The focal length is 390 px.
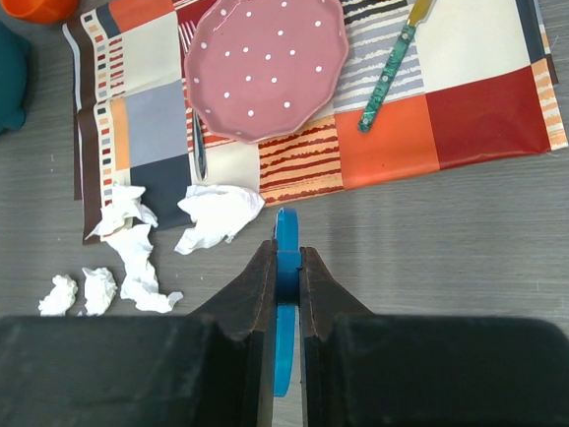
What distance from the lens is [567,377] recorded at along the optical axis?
31 millimetres

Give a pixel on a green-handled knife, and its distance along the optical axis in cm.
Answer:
(393,61), 37.6 cm

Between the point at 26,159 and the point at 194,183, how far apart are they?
305mm

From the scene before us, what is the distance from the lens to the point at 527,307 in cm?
32.2

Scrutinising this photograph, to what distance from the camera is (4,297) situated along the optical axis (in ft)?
1.861

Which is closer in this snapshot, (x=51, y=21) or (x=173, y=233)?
(x=173, y=233)

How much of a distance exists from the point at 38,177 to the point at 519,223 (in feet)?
2.007

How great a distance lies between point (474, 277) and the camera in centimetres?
33.9

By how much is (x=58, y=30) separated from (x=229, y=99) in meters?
0.339

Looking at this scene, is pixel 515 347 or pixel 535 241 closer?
pixel 515 347

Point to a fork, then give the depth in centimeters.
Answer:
(198,140), 45.9 centimeters

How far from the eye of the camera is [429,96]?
36.4cm

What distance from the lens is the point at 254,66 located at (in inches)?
17.04

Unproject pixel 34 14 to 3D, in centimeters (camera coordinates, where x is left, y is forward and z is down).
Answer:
(34.0, 52.7, -27.2)

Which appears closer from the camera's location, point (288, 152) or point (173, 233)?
point (288, 152)

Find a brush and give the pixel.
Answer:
[286, 243]

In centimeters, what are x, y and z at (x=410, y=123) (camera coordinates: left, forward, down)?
(-12.3, 36.8, -8.7)

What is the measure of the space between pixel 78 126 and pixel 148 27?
169 mm

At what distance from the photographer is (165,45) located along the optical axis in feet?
1.619

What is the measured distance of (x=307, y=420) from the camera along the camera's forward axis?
7.3 centimetres
